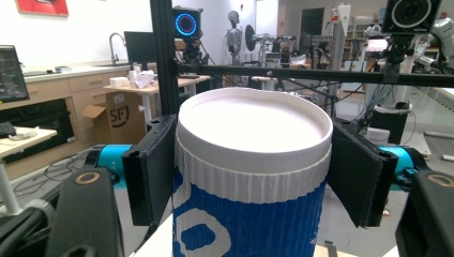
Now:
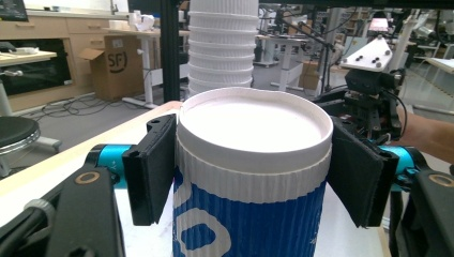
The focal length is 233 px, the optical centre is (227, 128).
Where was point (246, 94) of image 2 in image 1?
moved
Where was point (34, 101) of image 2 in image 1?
[37, 163]
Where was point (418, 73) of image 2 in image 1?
[421, 91]
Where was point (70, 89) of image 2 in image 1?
[73, 145]
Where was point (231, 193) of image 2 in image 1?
moved
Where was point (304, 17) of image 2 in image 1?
[303, 57]
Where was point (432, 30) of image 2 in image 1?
[433, 59]
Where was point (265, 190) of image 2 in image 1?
moved
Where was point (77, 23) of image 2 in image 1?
[79, 80]
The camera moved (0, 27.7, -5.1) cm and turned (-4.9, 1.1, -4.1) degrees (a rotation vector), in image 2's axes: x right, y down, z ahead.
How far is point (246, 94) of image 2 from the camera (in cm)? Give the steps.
Same point in image 1: it moved, so can't triangulate
Depth ≈ 12.8 cm
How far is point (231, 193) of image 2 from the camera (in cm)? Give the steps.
Same point in image 1: it moved, so can't triangulate
Depth ≈ 7.5 cm
